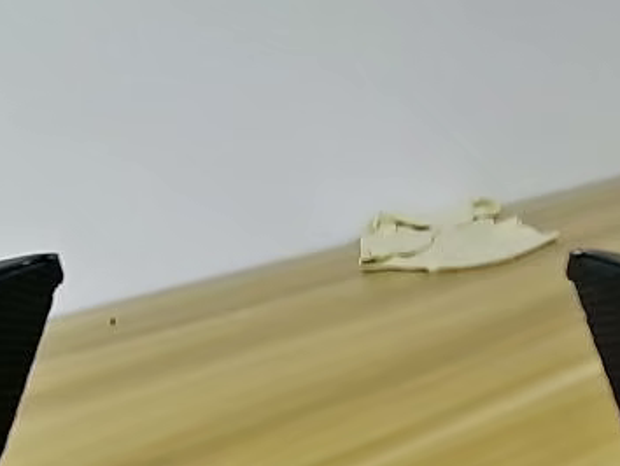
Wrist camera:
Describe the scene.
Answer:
A flat, irregularly shaped cream-colored item lies on a light wood-grain surface near a plain pale wall. Two dark gripper fingers show at the left and right edges, and the view is tilted.
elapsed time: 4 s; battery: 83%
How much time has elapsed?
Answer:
The elapsed time is 4 seconds.
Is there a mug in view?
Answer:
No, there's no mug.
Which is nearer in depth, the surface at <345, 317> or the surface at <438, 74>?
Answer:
The surface at <345, 317>.
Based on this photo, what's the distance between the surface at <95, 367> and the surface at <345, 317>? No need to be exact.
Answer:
Approx. 22 cm.
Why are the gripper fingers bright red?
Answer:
They aren't red; they're black.
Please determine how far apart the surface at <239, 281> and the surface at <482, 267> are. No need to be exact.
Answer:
Approx. 28 cm.
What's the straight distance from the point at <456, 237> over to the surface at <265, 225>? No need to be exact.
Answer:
Approx. 24 cm.
